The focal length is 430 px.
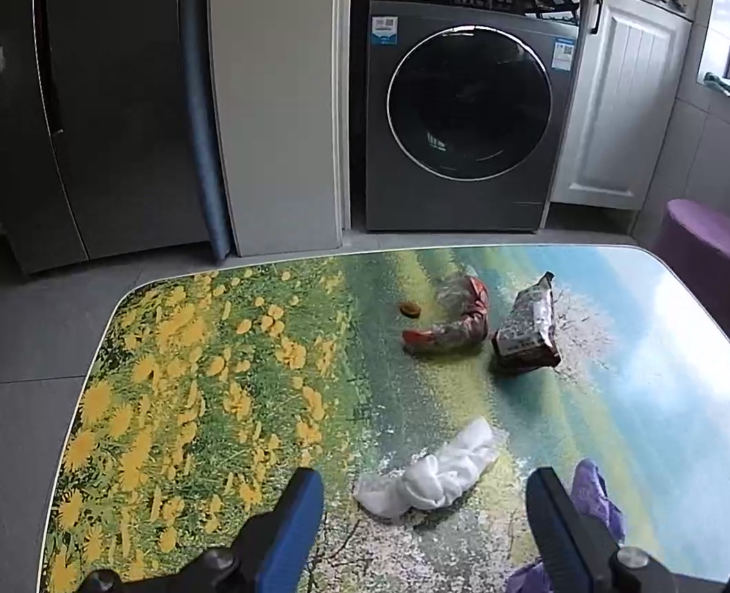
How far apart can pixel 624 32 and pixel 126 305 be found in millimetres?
1426

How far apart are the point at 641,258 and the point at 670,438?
251 mm

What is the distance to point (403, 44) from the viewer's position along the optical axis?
100.3 centimetres

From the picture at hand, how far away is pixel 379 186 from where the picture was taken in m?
1.264

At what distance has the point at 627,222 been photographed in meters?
1.424

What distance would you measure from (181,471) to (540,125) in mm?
1267

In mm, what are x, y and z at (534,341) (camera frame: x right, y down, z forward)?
(111, 28, 262)

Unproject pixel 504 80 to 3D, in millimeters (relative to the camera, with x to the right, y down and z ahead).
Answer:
(365, -628, 1054)

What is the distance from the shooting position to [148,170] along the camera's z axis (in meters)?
1.121

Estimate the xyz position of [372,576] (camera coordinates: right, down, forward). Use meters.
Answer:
(0.000, 0.138, 0.179)

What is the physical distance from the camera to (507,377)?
0.280m

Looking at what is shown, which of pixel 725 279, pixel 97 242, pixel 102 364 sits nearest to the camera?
pixel 102 364

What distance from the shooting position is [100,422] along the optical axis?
263 millimetres

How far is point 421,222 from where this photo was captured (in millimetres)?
1337

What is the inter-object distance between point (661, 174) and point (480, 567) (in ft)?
5.035

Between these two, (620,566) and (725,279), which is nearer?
(620,566)

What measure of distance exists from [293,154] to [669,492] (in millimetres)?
1129

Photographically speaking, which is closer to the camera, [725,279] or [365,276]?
[365,276]

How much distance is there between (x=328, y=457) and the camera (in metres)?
0.238

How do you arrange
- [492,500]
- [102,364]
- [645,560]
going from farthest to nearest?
[102,364] > [492,500] > [645,560]

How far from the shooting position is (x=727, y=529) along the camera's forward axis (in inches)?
6.44

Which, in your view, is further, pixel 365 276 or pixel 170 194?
pixel 170 194

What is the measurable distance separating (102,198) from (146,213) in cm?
17.6
